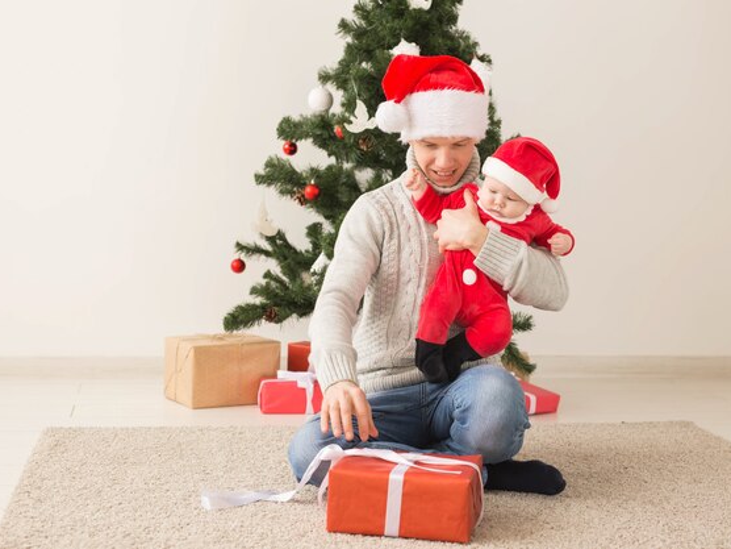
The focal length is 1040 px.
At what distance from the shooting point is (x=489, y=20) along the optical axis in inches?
127

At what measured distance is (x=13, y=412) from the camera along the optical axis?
2557 mm

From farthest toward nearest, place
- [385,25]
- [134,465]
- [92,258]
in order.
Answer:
[92,258]
[385,25]
[134,465]

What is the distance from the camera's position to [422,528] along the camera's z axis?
155cm

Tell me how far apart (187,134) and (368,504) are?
5.93 feet

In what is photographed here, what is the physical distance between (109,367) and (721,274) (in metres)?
2.00

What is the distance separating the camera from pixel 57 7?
3016 millimetres

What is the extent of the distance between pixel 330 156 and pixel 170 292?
0.72m

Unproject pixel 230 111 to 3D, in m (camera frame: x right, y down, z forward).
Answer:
(-0.40, -0.49, 3.12)

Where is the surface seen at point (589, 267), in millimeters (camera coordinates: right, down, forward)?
(726, -21, 3355)

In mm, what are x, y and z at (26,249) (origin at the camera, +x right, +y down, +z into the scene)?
(-988, -73, 3041)

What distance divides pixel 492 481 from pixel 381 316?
0.35 m

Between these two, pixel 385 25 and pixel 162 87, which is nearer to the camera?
pixel 385 25

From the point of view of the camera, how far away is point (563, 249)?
72.3 inches

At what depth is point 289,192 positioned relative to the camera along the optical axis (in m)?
2.74

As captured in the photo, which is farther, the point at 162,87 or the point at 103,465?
the point at 162,87

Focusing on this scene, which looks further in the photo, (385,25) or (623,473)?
(385,25)

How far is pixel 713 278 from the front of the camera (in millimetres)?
3446

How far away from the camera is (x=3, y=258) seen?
3026mm

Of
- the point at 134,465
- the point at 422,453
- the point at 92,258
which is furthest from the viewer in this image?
the point at 92,258

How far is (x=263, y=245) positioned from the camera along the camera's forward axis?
309 cm

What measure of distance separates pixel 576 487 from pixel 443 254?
19.4 inches

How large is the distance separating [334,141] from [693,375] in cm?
154
